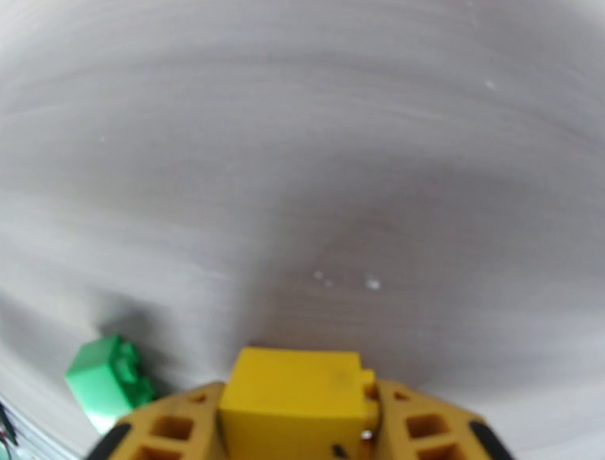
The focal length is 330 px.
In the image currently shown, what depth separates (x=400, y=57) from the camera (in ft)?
0.268

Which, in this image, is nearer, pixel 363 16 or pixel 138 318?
pixel 363 16

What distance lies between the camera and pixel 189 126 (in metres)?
0.093

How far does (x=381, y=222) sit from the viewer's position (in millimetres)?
92

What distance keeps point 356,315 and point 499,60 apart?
93mm

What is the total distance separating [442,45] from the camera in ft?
0.259

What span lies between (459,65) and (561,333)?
0.103 metres

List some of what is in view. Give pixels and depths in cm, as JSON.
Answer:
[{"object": "yellow lego", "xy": [296, 394], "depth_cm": 7.7}]

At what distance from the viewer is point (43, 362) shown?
0.129 meters

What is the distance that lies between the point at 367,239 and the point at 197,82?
0.229 ft

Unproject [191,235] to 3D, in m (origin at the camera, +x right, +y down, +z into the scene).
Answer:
(-0.035, 0.002, 0.100)

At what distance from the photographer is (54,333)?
0.121 meters

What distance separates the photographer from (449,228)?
89 millimetres

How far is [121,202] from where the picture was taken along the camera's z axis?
0.333 ft

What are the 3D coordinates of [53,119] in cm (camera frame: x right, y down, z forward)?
(-10.4, -4.7, 10.0)

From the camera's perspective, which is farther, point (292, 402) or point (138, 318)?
point (138, 318)
